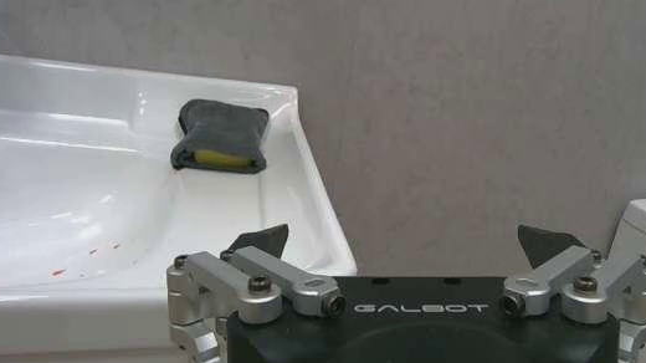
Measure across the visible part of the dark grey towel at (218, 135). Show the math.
Actual size: about 8.8 cm
Edges: (185, 133), (261, 139)
Size in pixels = sqrt((261 - 185)^2 + (139 - 133)^2) = 76 px
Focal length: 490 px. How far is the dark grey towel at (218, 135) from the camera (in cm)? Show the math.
Depth = focal length * actual size / size in pixels = 490 * 8.8 / 76 = 56.7 cm
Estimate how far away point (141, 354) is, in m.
0.291
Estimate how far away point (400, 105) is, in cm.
79.7
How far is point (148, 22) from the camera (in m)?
0.665
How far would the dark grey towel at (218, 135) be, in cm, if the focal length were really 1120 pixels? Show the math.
Depth = focal length * actual size / size in pixels = 1120 * 8.8 / 76 = 129.7 cm
